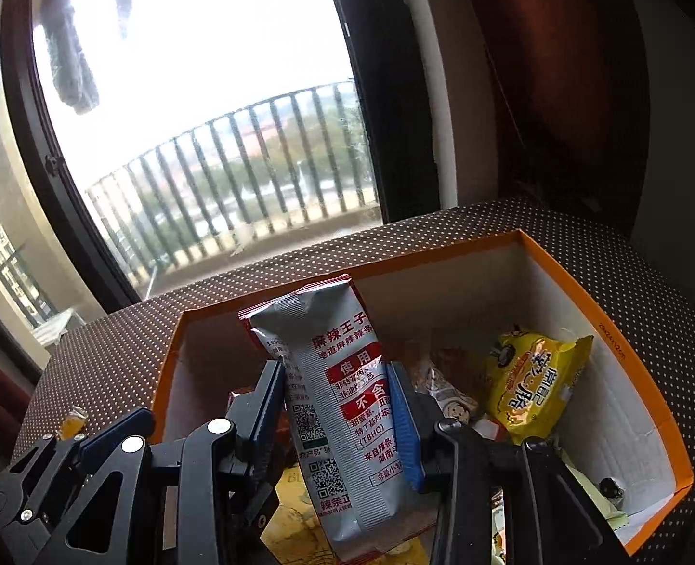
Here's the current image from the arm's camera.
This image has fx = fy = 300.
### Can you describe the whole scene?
A two-jawed black gripper holds a silver packet with red labels and Chinese writing over a box with an orange rim. The box holds other wrapped snacks and sits on a dark surface covered in pale dots. Behind it, a window looks out on a railing and a hazy view.

### camera distance: the spot at pixel (223, 105) less than the orange-rimmed cardboard box at (557, 289)? True or false?
false

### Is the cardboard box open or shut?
The box is open at the top, so its contents can be seen.

### Tell me the distance from the camera to the balcony railing at (239, 171). Measure in centimeters.
Roughly 56.0 cm.

### I need to know which is nearer the camera, the silver-and-red snack packet at (335, 398) or the yellow snack pack at (533, 383).
Going with the silver-and-red snack packet.

### distance the silver-and-red snack packet at (335, 398) and the yellow snack pack at (533, 383)
Measure in centimeters.
Around 13.4 cm, point to point.

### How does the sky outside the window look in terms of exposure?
It is overexposed and looks almost pure white.

